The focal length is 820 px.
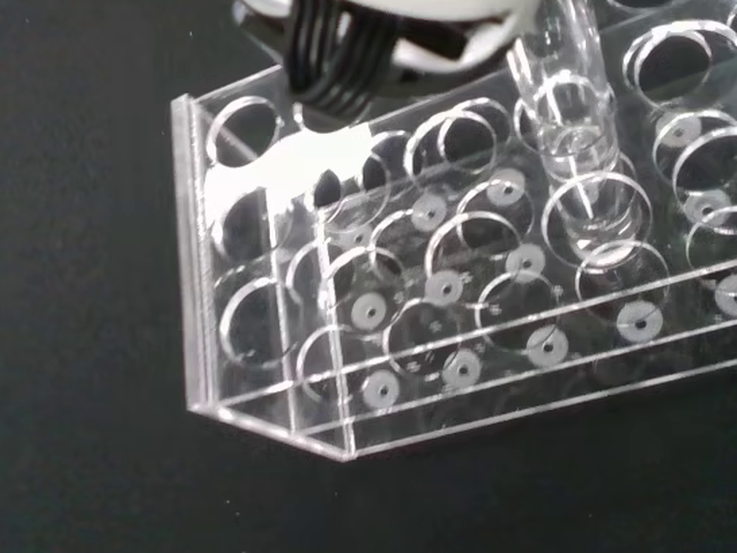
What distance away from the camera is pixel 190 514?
0.247 metres

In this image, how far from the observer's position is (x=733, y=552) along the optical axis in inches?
7.38

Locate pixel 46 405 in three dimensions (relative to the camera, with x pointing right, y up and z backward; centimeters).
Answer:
(-10.9, -4.4, -28.3)

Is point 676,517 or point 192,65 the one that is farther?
point 192,65

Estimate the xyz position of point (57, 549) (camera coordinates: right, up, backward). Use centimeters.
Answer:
(-9.7, -8.6, -26.2)

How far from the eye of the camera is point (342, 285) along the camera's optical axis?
0.808 ft

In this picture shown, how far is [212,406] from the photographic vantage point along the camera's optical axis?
171 mm

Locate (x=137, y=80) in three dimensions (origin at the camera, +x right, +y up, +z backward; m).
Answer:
(-0.088, 0.075, -0.316)

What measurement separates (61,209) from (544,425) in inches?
7.80

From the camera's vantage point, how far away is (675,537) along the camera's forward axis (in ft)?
0.634

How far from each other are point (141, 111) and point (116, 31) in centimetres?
4.3

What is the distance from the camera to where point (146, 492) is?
0.839 feet

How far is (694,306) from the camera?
20.6 centimetres

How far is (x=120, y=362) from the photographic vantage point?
0.277 metres

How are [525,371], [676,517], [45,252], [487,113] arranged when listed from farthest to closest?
[45,252], [487,113], [525,371], [676,517]

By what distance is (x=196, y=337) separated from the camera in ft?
0.581

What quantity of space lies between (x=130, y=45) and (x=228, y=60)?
0.165 feet

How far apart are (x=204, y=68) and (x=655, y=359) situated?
0.191 m

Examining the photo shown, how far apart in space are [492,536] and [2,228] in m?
0.221

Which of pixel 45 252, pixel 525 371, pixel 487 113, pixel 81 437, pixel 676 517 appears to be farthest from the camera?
pixel 45 252

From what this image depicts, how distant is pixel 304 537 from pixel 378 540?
0.073 feet

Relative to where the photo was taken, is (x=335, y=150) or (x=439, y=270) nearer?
(x=439, y=270)

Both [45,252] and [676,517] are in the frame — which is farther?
[45,252]
